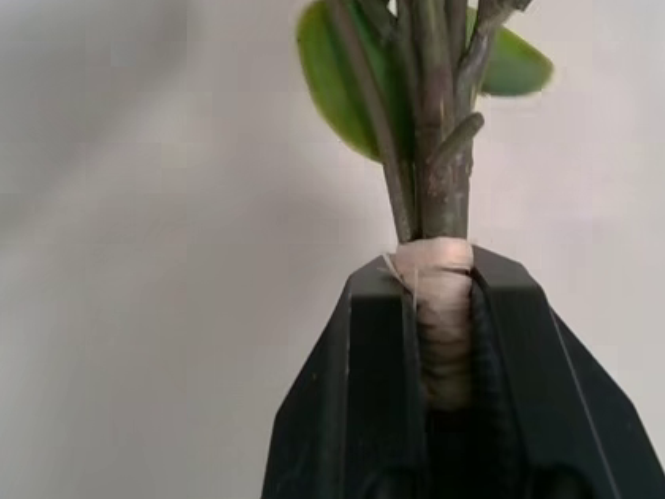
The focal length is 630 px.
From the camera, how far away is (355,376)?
0.215ft

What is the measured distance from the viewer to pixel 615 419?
6.2 centimetres

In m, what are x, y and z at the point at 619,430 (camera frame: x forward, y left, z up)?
(0.062, -0.029, -0.018)

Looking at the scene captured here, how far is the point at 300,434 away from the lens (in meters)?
0.065

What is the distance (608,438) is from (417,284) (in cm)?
2.9

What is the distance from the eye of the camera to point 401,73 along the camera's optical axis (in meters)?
0.090

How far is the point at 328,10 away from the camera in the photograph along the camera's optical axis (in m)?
0.094

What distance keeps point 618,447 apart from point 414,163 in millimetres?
47

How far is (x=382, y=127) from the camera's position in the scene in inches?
3.59

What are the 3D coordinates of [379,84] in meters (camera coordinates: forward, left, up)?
(0.092, -0.007, 0.025)

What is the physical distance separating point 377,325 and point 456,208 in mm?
25

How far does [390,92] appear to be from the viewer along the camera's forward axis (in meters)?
0.092

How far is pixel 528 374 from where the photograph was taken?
0.212 feet

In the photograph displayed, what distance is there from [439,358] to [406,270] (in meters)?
0.012

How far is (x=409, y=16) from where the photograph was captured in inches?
3.46

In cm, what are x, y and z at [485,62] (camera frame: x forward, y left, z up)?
(8.8, -2.2, 2.7)
